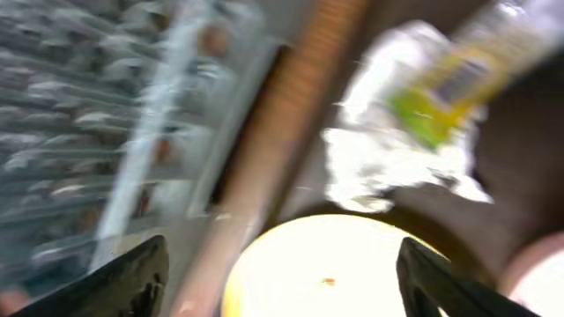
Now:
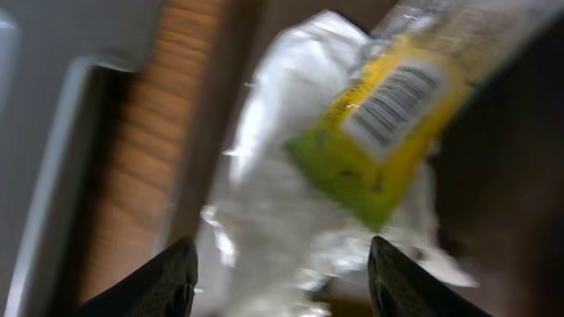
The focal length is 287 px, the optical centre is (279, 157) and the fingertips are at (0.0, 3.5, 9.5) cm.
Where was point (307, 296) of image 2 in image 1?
[378, 193]
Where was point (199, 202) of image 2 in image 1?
[315, 131]
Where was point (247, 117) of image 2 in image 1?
[358, 83]
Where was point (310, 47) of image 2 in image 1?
[407, 43]
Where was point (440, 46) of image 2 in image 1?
[491, 50]
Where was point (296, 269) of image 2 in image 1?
[374, 173]
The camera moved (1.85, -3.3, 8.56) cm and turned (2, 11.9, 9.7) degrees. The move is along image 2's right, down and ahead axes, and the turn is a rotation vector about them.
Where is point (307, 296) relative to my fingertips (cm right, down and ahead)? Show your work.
Same point in image 1: (378, 193)
Lens distortion: small
Corrected for the turn = (378, 193) rotated by (-2, -11.9, -9.7) degrees = (321, 190)
Shift in y = 190 - 296 = -106 px
Pixels from centre = 190 - 157 = 33 px
Depth = (focal length * move down - pixels from centre * move ahead) / shift = (287 * (-3.3) - 33 * 8.56) / (-106) = (-947.1 - 282.48) / (-106) = -1229.58 / (-106) = 11.6 cm
Right of the camera = (x - centre x) * depth / focal length = (307 - 279) * 11.6 / 287 = 1.1 cm
Down from the camera = (y - centre y) * depth / focal length = (296 - 157) * 11.6 / 287 = 5.6 cm
From the fingertips = (right, down, depth) - fingertips = (1.1, 5.6, 11.6) - (0.0, 3.5, 9.5) = (1.1, 2.1, 2.1) cm
If I closed now, would that point be between the fingertips? no
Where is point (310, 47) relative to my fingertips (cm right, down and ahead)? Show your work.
Same point in image 1: (407, 43)
Lens distortion: small, but there's too little parallax to triangulate reliably
Depth: about 11.9 cm
Right of the camera = (x - centre x) * depth / focal length = (310 - 279) * 11.9 / 287 = 1.3 cm
Down from the camera = (y - centre y) * depth / focal length = (47 - 157) * 11.9 / 287 = -4.6 cm
From the fingertips = (right, down, depth) - fingertips = (1.3, -4.6, 11.9) - (0.0, 3.5, 9.5) = (1.3, -8.1, 2.4) cm
If I closed now, would that point be between the fingertips? no
